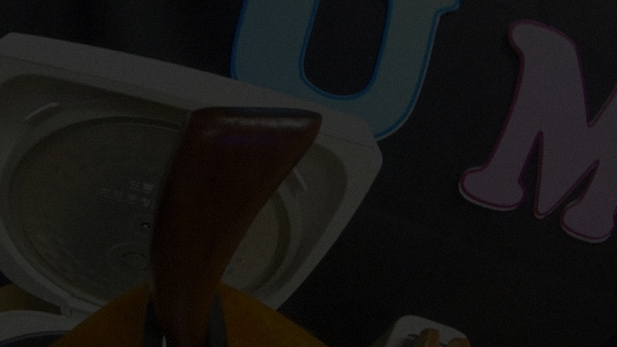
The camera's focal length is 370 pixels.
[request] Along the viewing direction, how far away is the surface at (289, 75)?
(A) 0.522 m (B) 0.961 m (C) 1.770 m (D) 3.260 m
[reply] (A) 0.522 m
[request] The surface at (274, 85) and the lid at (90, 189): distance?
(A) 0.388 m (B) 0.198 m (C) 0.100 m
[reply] (A) 0.388 m
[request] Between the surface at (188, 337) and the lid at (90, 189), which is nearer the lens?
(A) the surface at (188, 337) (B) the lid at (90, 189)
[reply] (A) the surface at (188, 337)
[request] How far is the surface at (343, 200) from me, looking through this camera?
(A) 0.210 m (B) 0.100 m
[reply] (A) 0.210 m
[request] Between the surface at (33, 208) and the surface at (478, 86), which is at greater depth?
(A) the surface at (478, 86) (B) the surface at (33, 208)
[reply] (A) the surface at (478, 86)
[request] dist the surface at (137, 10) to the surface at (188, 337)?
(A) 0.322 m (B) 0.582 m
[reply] (B) 0.582 m
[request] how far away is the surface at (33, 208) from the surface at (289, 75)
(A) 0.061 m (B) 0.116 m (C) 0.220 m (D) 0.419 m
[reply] (D) 0.419 m
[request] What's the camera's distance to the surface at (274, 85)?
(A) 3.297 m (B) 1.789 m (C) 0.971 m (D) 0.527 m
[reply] (D) 0.527 m
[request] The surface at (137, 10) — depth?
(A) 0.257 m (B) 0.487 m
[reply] (B) 0.487 m
